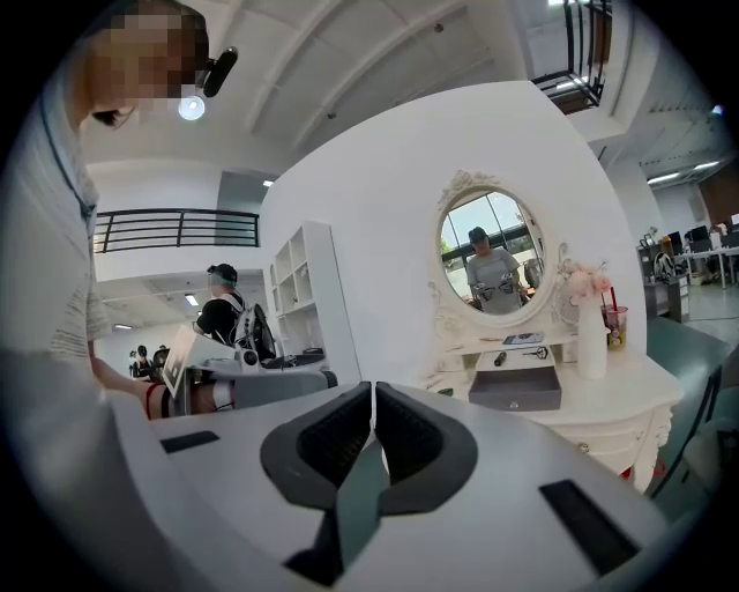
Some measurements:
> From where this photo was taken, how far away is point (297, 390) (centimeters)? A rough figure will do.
11 cm
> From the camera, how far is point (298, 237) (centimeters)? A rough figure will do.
133 cm
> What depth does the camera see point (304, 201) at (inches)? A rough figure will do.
70 in
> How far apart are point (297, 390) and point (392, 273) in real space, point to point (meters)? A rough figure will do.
0.98 m
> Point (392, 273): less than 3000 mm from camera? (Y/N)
Y
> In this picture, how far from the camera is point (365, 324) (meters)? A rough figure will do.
1.24 m
